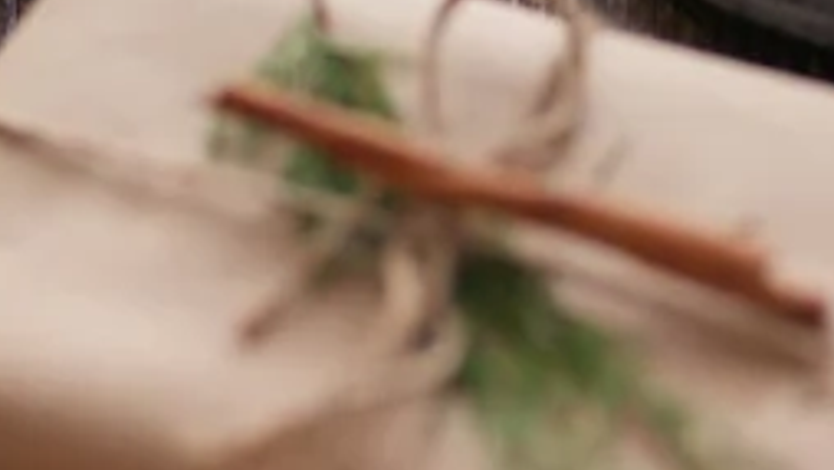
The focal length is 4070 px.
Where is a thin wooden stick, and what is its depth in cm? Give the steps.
Position in the image: (530, 202)
Endpoints: (221, 96), (825, 307)
Span in the image = √((825 - 221)² + (307 - 96)²) = 640 px
Physical span ≈ 11.9 cm
Depth = focal length × physical span / span in the image = 4070 × 11.9 / 640 = 75.7 cm
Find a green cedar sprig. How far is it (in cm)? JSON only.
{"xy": [520, 373], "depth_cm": 74.0}
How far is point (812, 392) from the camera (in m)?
0.74
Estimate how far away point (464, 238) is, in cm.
75.8
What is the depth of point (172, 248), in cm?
76.6
